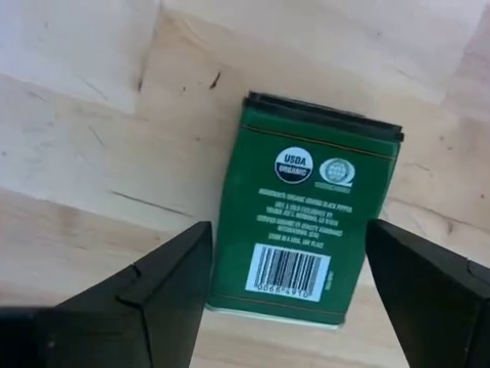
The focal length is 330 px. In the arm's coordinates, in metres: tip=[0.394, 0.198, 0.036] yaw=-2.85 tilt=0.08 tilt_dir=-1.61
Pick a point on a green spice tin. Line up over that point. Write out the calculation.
Green spice tin: at (314, 154)
Spot straight below the gripper: (293, 224)
Gap right in the image ≈ 0.007 m
Gap up in the image ≈ 0.026 m
Image right, in the arm's axes = (cos(yaw), sin(yaw)) = (cos(-2.85), sin(-2.85)) = (-0.958, -0.287)
Image up, in the arm's axes = (-sin(yaw), cos(yaw)) = (0.287, -0.958)
Move = gap right × image right + gap up × image up = 0.007 × (-0.958, -0.287) + 0.026 × (0.287, -0.958) = (0.001, -0.027) m
Target = tip + move = (0.394, 0.198) + (0.001, -0.027) = (0.395, 0.171) m
Distance to move = √(0.001² + (-0.027)²) = 0.027 m
Already lined up (within 0.02 m)? 0.027 ≥ 0.02, so no
